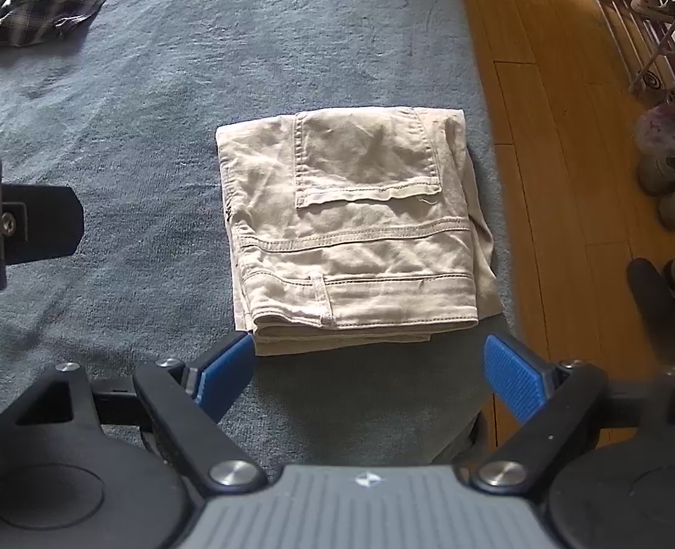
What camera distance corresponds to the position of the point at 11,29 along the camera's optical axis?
1.337 feet

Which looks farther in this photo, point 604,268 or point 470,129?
point 604,268

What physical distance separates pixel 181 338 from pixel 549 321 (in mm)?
743

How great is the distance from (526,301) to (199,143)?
706 mm

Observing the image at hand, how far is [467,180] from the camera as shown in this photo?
37.6 cm

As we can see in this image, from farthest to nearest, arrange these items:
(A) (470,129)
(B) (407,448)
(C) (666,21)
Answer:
(C) (666,21)
(A) (470,129)
(B) (407,448)

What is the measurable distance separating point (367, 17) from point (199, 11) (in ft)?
0.611

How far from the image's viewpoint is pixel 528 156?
92.0 cm

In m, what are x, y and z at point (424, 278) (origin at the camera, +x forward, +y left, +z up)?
(0.335, -0.064, -0.003)

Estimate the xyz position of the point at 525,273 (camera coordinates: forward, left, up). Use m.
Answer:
(0.863, -0.376, -0.001)

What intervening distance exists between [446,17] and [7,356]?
0.562 metres

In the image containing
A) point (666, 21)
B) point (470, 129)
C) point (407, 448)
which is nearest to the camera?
point (407, 448)

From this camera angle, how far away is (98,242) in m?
0.349

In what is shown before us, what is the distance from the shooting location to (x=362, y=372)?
1.110 feet

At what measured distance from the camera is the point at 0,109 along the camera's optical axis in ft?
1.276

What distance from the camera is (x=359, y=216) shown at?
1.127 feet

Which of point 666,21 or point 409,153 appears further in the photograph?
point 666,21

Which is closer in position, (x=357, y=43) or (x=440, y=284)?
(x=440, y=284)

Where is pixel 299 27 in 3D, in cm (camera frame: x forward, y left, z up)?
(42.1, 4.2, 25.3)

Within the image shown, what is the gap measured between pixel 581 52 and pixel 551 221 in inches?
20.83

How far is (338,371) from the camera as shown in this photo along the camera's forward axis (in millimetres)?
337

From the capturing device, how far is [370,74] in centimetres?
41.0

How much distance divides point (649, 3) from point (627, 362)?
2.813ft
